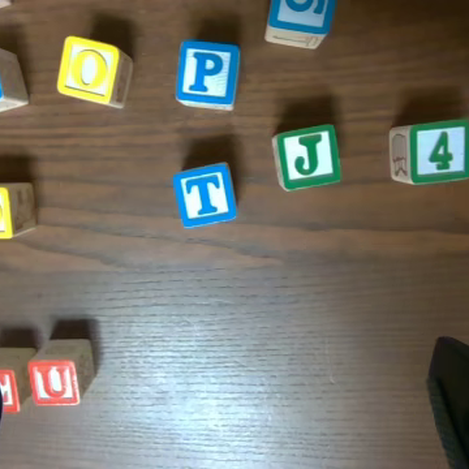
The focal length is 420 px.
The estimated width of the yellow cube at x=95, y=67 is 3.7 cm.
